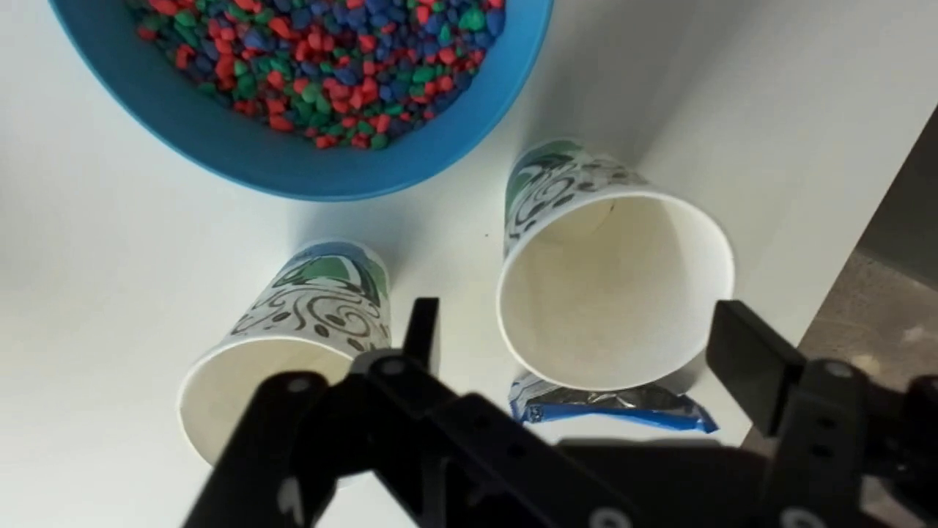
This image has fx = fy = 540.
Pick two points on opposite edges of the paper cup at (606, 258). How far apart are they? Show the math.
Actual span: about 8.5 cm
Endpoints: (540, 377), (649, 184)
Apparent span = sqrt((649 - 540)^2 + (377 - 184)^2) = 222 px
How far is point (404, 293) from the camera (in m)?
0.32
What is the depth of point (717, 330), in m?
0.15
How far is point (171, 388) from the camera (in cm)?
35.1
